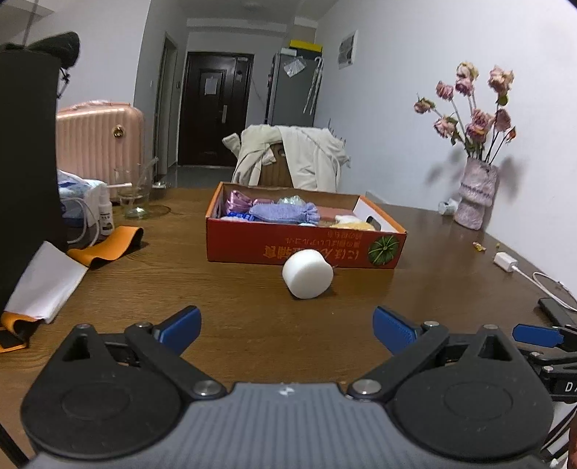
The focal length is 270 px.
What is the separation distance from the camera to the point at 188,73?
392.4cm

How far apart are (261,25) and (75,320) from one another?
4892 millimetres

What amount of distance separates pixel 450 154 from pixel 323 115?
6.584ft

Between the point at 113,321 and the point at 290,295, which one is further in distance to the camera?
the point at 290,295

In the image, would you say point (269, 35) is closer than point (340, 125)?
No

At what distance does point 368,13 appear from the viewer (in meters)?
1.60

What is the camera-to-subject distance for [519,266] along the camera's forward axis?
0.55 metres

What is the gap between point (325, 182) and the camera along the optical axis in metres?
1.28

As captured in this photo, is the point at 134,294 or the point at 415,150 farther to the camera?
the point at 415,150

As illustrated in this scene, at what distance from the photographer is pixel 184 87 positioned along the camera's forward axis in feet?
13.17

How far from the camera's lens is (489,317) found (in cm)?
34.3

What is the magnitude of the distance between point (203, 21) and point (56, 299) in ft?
16.07

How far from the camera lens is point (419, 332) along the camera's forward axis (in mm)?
95

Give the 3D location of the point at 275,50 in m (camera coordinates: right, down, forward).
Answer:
(-0.225, -3.220, 4.004)

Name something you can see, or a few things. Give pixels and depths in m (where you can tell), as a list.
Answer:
- shallow red cardboard box (252, 243): 0.401 m
- white foam cylinder (307, 274): 0.334 m
- black bag (26, 161)

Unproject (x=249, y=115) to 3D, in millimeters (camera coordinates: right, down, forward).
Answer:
(-674, -2085, 4456)

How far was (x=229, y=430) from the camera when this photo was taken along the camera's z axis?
0.143 feet

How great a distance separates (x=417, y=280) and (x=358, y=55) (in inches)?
84.17
